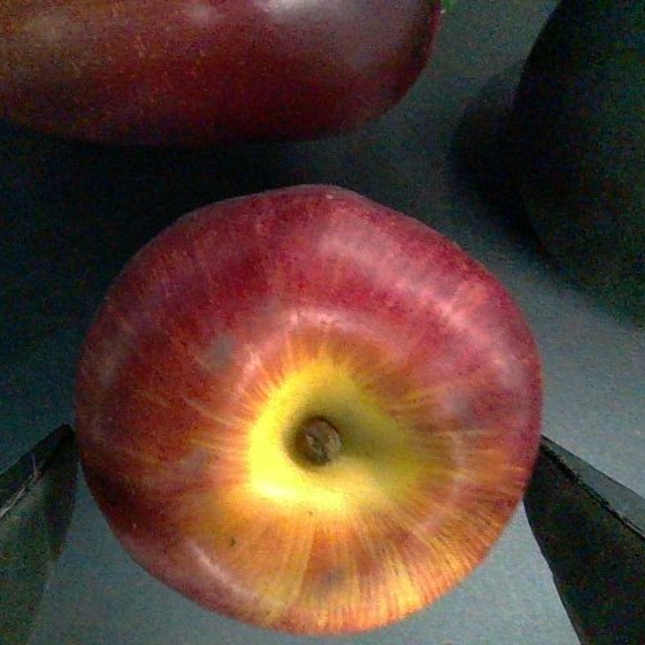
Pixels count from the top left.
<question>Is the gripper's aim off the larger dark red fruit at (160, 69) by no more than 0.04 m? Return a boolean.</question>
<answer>False</answer>
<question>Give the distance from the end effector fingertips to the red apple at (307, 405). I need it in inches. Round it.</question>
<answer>Approx. 1 in.</answer>
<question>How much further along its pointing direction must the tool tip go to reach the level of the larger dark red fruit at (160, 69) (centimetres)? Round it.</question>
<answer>Approx. 2 cm.</answer>
